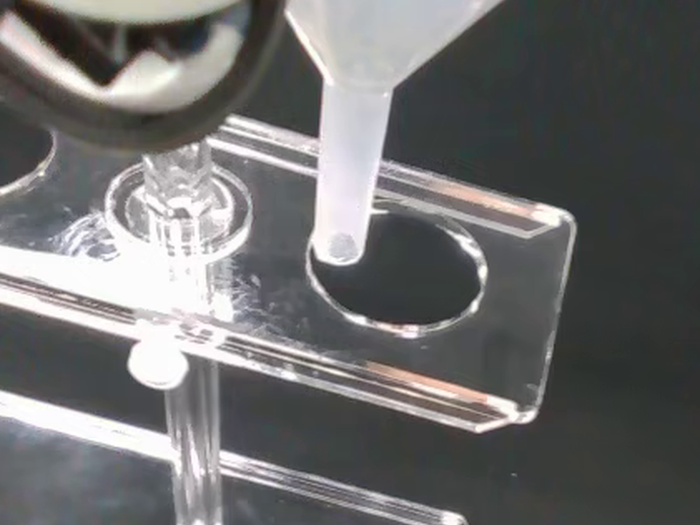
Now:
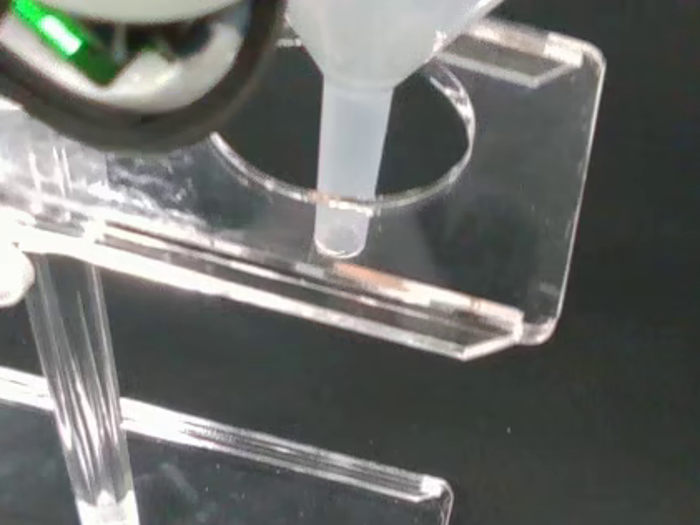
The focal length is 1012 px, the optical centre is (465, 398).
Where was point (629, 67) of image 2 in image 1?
[624, 164]
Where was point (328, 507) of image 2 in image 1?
out of view
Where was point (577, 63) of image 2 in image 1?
[556, 225]
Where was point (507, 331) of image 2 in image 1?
[506, 415]
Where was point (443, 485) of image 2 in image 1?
[460, 519]
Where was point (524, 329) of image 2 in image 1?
[516, 414]
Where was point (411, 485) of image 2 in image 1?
[434, 519]
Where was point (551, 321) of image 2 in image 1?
[534, 409]
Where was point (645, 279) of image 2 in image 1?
[633, 349]
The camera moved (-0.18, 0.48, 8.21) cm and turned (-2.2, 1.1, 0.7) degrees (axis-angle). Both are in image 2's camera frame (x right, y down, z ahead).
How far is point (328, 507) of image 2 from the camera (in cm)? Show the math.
Same point in image 1: out of view, so can't triangulate
Depth by eye ≈ 33.8 cm
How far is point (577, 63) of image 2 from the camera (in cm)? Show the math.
Same point in image 1: (556, 225)
Lens distortion: small
Without the rotation = (556, 225) rotated by (2.2, -1.1, -0.7) degrees = (535, 184)
Disparity in y = 184 - 63 = 121 px
Pixels from centre = 184 - 398 = -214 px
Depth = (focal length * move down - pixels from centre * move ahead) / disparity = (1012 * 0.48 - (-214) * 8.21) / 121 = (485.76 - (-1756.94)) / 121 = 2242.7 / 121 = 18.5 cm
